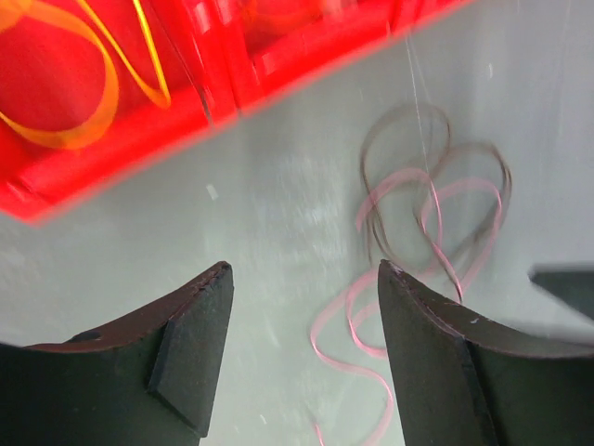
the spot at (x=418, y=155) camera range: 281 mm
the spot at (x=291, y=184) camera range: 251 mm
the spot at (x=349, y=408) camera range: 314 mm
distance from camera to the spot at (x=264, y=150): 240 mm
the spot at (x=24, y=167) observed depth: 159 mm
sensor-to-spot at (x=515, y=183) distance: 323 mm
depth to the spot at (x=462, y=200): 306 mm
